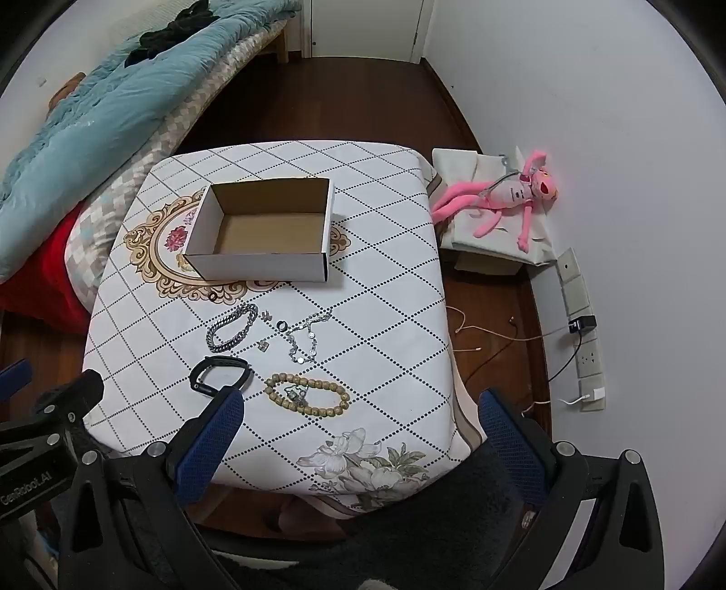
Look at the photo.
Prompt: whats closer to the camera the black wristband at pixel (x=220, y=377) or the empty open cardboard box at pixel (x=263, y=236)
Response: the black wristband

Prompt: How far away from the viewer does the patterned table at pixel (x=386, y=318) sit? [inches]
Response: 13.9 in

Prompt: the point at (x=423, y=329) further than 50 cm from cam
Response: no

